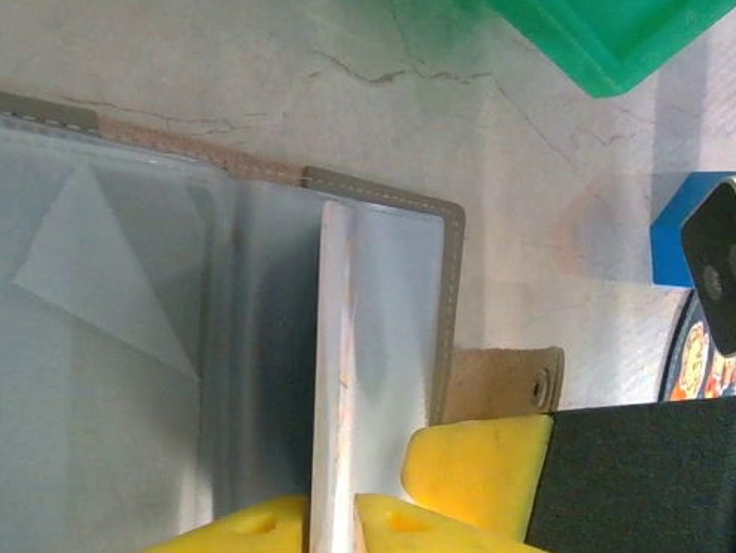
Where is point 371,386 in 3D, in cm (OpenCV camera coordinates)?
(0.1, 2.6, 13.8)

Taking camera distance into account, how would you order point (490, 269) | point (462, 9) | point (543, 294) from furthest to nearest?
1. point (543, 294)
2. point (490, 269)
3. point (462, 9)

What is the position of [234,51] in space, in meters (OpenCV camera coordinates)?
(-0.025, -0.041, 0.108)

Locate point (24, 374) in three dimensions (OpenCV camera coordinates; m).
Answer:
(-0.051, 0.015, 0.083)

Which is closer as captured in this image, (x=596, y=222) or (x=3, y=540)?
(x=3, y=540)

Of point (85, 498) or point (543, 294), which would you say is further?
point (543, 294)

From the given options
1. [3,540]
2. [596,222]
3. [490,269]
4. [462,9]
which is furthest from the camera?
[596,222]

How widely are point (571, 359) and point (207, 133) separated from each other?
7.03 inches

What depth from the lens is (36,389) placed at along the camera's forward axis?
8.5cm

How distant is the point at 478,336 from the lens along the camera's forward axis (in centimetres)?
18.0

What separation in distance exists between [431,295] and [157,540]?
0.089 metres

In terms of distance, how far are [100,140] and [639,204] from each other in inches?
9.63

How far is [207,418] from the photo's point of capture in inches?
4.24

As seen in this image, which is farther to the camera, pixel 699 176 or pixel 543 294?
pixel 699 176

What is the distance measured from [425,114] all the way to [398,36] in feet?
0.065

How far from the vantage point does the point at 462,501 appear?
121 millimetres

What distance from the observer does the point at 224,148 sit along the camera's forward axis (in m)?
0.108

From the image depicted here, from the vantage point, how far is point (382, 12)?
5.34 inches

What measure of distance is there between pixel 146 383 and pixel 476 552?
2.37 inches

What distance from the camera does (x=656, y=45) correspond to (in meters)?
0.148

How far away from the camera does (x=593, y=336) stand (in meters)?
0.249

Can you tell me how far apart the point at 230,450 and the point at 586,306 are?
0.172 metres

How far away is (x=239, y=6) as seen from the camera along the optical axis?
107 millimetres
